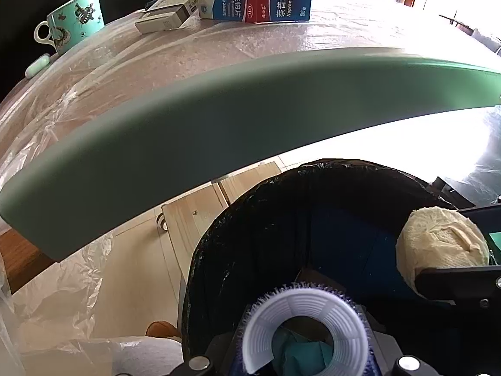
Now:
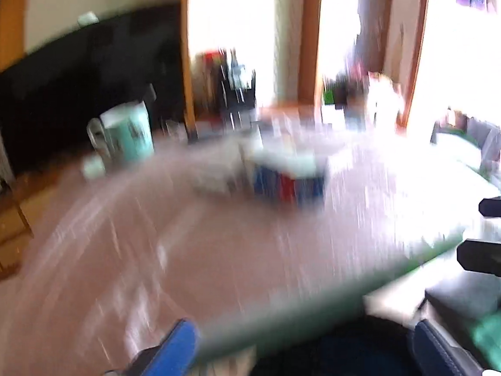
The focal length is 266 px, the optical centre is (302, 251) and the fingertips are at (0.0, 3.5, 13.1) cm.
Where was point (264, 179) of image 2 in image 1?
out of view
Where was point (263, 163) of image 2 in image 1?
out of view
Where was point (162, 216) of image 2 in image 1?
[91, 66]
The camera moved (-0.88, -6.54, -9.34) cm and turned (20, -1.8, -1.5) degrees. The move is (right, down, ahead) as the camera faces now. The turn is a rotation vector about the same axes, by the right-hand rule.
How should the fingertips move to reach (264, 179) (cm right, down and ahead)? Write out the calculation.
Match in image 1: out of view, so can't triangulate
Estimated depth ≈ 28.3 cm
Right of the camera ≈ -4.1 cm
Down from the camera ≈ -7.9 cm
From the fingertips = (right, down, depth) - fingertips = (-4.1, -7.9, 28.3) - (0.0, 3.5, 13.1) = (-4.1, -11.4, 15.2) cm
Between the fingers? no
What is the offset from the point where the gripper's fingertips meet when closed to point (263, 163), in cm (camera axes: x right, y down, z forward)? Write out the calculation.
Match in image 1: out of view, so can't triangulate
Estimated depth ≈ 27.4 cm
Right of the camera ≈ -4.2 cm
Down from the camera ≈ -9.4 cm
From the fingertips = (right, down, depth) - fingertips = (-4.2, -9.4, 27.4) - (0.0, 3.5, 13.1) = (-4.2, -12.9, 14.3) cm
Between the fingers? no
